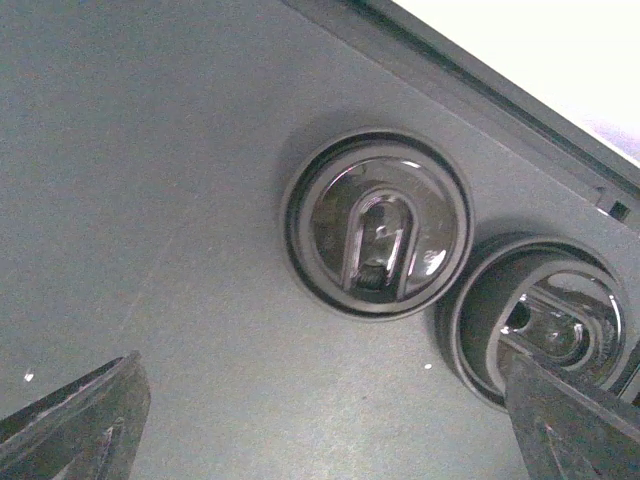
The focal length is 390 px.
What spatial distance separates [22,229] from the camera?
0.613 feet

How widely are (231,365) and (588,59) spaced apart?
0.228 metres

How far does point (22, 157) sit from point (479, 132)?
0.222 meters

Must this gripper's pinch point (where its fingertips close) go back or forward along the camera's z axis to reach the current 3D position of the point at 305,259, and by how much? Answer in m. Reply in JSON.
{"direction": "forward", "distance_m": 0.067}

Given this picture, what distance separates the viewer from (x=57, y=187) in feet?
0.611

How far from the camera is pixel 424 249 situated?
0.545 ft

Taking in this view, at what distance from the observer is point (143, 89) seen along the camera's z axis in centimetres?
18.5

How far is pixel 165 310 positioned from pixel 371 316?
10.1 cm

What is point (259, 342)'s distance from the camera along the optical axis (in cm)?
19.8

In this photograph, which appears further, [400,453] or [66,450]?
[400,453]

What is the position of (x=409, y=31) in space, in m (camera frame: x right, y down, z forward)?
(0.045, -0.101, 0.188)

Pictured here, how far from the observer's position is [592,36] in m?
0.175

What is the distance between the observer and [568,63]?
0.187 meters

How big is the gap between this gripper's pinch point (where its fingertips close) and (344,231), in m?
0.078

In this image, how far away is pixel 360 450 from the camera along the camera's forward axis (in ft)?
0.677

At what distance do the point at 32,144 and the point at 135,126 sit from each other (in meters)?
0.049

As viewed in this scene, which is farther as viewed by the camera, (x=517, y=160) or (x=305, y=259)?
(x=517, y=160)

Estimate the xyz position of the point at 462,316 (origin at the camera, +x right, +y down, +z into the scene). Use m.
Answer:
(0.070, 0.036, 0.185)

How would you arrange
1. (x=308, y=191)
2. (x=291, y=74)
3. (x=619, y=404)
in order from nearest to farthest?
(x=619, y=404)
(x=308, y=191)
(x=291, y=74)

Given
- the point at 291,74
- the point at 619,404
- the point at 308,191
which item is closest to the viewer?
the point at 619,404

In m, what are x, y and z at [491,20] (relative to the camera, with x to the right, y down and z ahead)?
(0.083, -0.104, 0.182)

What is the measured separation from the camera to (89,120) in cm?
18.4

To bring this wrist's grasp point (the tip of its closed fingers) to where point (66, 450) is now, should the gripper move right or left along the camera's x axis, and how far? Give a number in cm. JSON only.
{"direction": "left", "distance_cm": 4.6}

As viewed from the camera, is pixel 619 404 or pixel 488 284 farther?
pixel 488 284

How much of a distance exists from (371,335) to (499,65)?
15.0 cm

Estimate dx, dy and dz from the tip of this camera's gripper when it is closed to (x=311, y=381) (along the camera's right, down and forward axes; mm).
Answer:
(-5, 39, 106)

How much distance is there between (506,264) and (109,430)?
6.56 inches
